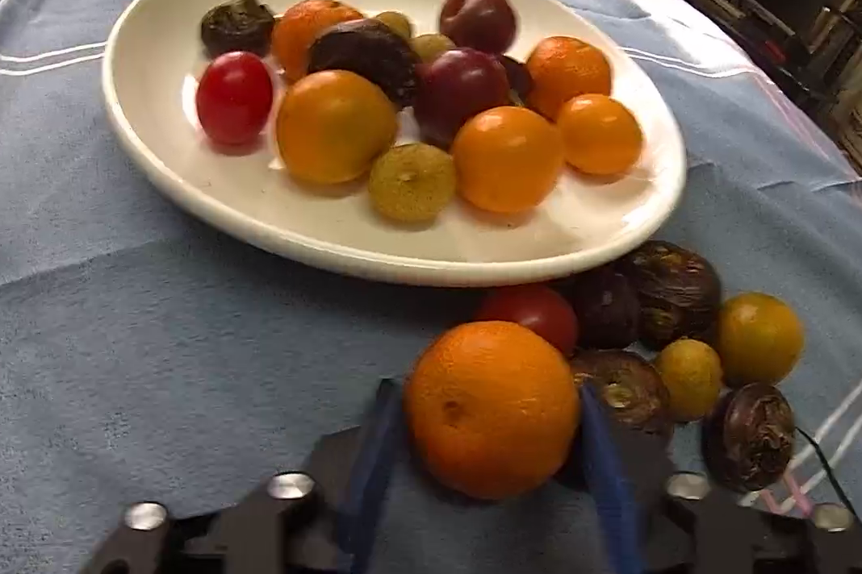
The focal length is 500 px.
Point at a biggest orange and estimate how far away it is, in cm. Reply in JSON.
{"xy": [490, 397], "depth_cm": 10.4}
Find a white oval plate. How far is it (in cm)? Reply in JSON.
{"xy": [588, 223], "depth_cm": 18.8}
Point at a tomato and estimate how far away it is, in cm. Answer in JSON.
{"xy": [234, 92], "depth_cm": 14.0}
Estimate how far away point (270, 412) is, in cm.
11.8
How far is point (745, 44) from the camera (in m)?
0.924
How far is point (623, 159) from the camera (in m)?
0.201
